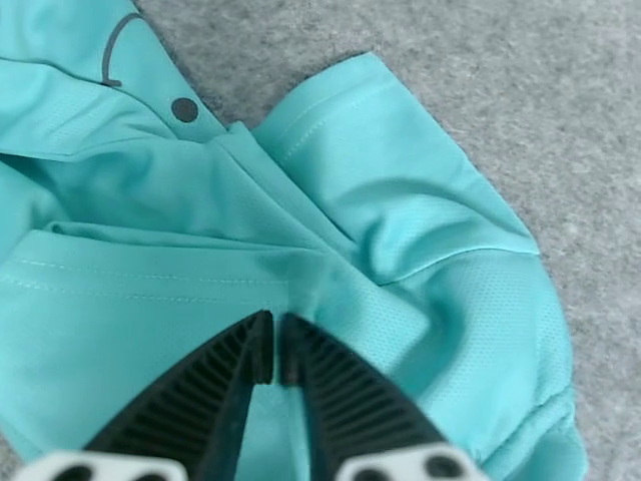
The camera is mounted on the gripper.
the teal shirt located at (401,200) z-depth ... 5.7 inches
straight-line distance the surface at (401,164) to the teal shirt located at (401,200) ... 0.6 inches
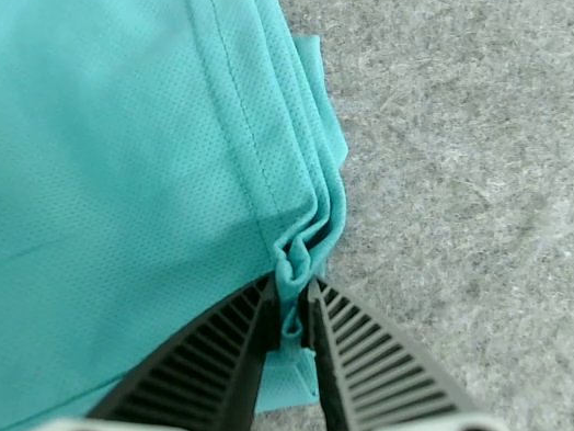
the folded teal knit shirt located at (125,169) z-depth ... 6.0 inches
straight-line distance the surface at (413,263) to the folded teal knit shirt located at (125,169) ... 4.0 inches
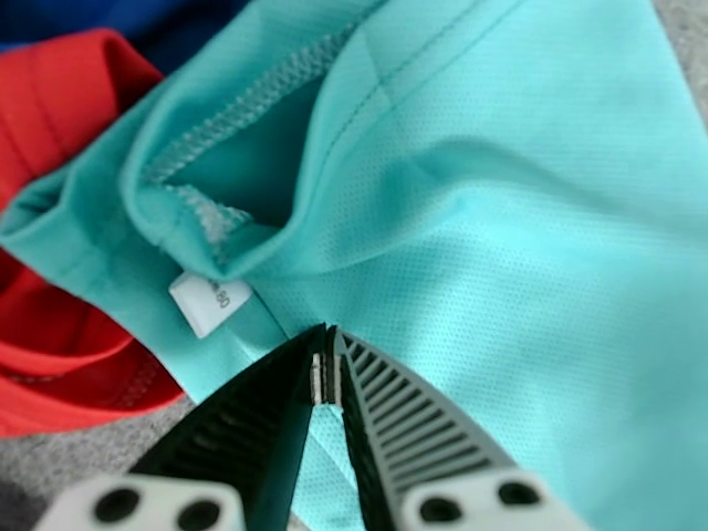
the teal shirt located at (498,221) z-depth ... 5.0 inches
straight-line distance the teal shirt located at (498,221) to the surface at (574,288) ... 1.2 inches
